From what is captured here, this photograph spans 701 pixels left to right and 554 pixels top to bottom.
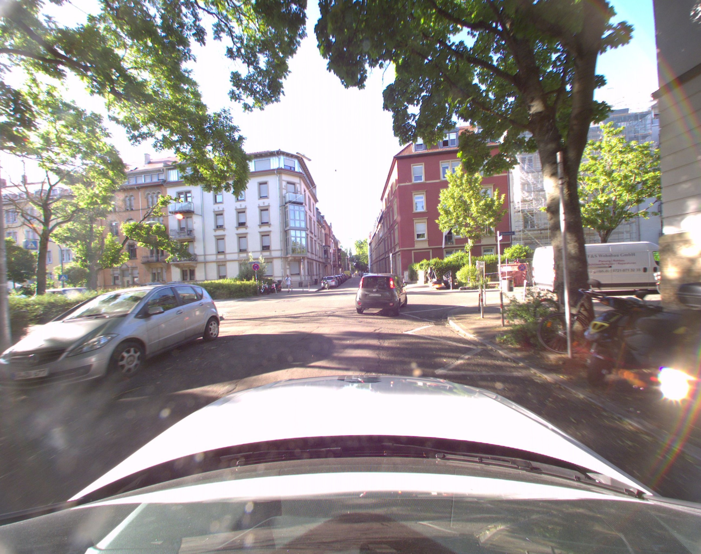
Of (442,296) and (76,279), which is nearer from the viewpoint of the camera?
(442,296)

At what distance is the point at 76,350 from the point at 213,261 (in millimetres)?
33510

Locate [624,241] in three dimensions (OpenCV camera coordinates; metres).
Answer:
(12.55, -1.58, 12.22)

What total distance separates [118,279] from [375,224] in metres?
50.3

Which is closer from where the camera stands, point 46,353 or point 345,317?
point 46,353

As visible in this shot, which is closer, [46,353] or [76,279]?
[46,353]

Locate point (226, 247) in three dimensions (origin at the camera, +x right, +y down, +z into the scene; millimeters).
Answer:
(-16814, -3567, 34119)

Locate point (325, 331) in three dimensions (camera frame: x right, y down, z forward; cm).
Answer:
(-78, 145, 688)

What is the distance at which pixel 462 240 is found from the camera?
2918 centimetres

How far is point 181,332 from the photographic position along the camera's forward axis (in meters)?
5.85

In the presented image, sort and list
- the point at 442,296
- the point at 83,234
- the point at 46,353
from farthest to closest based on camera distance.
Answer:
the point at 83,234
the point at 442,296
the point at 46,353

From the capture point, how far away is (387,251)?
43455 mm

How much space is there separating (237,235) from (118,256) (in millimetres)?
11813

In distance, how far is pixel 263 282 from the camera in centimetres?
2461

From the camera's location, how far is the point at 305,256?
109 feet

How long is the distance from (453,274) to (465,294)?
6.24 meters

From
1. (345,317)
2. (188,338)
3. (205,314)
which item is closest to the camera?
(188,338)

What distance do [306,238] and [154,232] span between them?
17.3 meters

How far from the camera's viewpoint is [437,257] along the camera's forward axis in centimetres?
2969

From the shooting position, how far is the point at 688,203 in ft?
17.4

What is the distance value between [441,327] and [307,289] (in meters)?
23.0

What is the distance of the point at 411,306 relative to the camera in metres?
11.7

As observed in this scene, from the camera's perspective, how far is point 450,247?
29.4 metres
